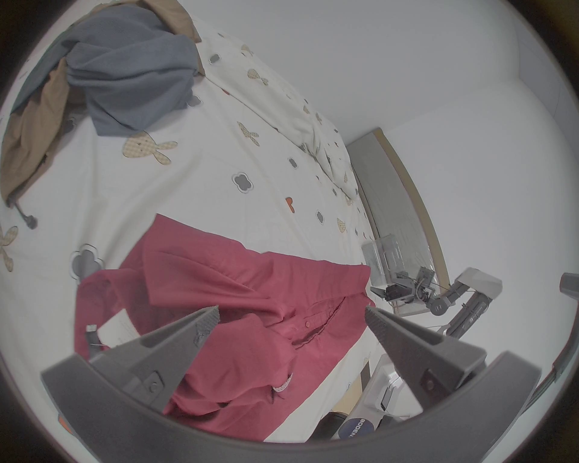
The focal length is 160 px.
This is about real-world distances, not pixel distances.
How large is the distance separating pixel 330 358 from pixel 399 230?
0.997m

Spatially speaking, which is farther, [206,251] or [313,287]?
[313,287]

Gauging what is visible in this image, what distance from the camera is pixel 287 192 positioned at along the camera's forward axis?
39.2 centimetres

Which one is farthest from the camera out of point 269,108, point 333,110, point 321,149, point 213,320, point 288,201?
point 333,110

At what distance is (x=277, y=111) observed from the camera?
1.493ft

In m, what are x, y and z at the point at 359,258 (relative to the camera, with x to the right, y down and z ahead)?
(0.297, 0.110, 0.626)

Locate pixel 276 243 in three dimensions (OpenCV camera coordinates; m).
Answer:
(-0.025, 0.021, 0.297)

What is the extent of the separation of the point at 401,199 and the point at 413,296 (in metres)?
0.852

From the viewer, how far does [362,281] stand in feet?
1.614

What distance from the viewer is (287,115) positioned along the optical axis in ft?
1.570

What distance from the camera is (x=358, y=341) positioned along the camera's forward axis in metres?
0.399

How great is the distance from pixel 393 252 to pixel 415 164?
0.944 m

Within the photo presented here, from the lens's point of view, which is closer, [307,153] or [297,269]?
[297,269]

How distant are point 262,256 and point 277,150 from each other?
1.179 ft

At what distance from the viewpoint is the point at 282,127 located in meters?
0.490

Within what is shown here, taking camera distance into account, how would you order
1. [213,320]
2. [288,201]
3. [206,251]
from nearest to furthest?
[213,320], [206,251], [288,201]

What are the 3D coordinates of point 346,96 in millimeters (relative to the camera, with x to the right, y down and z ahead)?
(399, -945, 830)

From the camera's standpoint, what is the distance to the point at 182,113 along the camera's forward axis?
219 mm

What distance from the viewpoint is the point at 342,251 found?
1.699 ft

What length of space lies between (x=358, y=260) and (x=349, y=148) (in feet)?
3.745

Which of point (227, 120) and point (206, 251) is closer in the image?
point (206, 251)

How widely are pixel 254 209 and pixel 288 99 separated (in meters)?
0.470

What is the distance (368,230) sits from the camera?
3.183 feet
